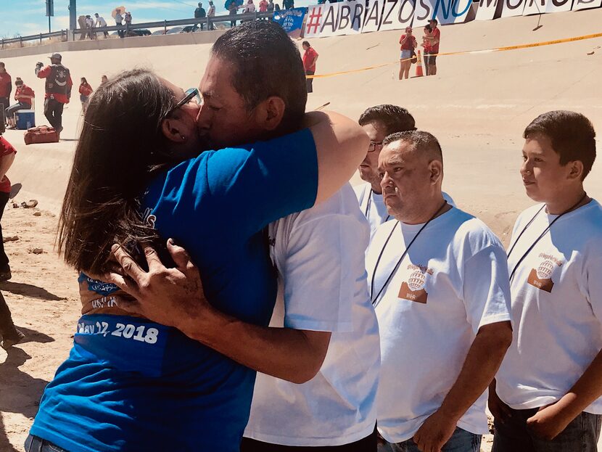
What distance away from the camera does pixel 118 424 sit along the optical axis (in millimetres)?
1468

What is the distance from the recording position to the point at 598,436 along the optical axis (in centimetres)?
282

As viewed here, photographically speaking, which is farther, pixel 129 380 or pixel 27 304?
pixel 27 304

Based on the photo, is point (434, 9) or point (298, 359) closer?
point (298, 359)

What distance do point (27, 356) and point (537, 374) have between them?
14.3 feet

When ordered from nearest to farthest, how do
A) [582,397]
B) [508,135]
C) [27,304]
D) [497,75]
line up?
1. [582,397]
2. [27,304]
3. [508,135]
4. [497,75]

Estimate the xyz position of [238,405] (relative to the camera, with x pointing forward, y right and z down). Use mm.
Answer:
(1582, -146, 423)

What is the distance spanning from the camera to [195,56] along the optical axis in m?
33.7

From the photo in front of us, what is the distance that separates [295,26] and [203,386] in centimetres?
3039

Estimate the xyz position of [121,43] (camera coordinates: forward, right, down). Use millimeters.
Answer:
(39719, -10591, -10741)

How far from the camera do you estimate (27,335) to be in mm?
6113

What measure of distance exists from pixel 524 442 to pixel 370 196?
1.42 meters

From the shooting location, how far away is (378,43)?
88.9ft

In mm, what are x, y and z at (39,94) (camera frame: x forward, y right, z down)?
(33281, -12926, -6490)

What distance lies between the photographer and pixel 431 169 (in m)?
2.83

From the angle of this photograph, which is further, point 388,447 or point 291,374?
point 388,447

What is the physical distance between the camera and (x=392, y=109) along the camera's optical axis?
374 cm

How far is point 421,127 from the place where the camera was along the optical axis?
1586cm

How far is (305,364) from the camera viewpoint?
1577 mm

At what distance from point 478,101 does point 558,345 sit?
51.0 feet

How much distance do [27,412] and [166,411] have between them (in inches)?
139

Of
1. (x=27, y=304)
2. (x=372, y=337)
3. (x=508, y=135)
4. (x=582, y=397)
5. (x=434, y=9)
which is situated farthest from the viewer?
(x=434, y=9)

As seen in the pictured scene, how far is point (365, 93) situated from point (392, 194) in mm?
18644
